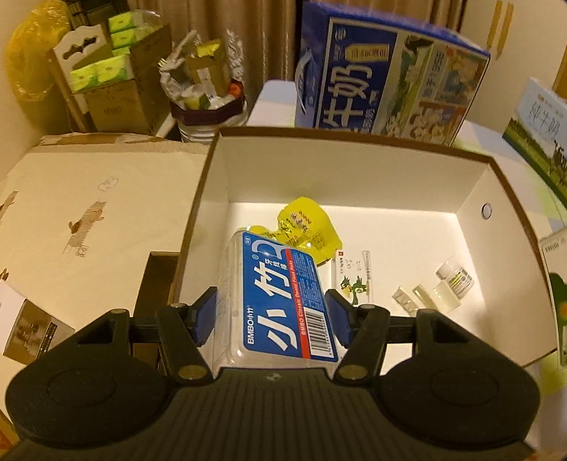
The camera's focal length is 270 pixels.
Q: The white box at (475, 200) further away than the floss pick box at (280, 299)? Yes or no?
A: yes
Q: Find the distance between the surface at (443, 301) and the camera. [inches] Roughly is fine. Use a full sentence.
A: The surface at (443, 301) has a depth from the camera of 10 in.
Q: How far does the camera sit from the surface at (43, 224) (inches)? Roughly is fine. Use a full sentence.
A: The estimated depth of the surface at (43, 224) from the camera is 26 in.
